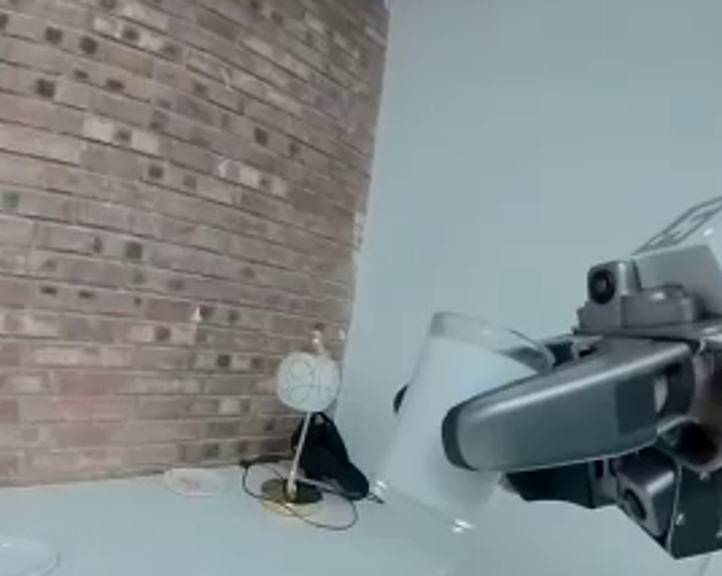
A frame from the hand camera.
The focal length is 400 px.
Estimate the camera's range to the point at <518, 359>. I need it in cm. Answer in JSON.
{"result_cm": 15.7}
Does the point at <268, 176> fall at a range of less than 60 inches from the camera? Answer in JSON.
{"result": true}
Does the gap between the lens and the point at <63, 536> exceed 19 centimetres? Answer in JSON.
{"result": true}
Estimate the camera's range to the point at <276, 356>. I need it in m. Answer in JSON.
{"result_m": 1.094}
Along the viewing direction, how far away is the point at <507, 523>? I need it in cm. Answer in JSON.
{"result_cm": 87.0}
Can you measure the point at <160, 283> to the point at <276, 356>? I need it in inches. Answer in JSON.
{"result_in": 15.3}
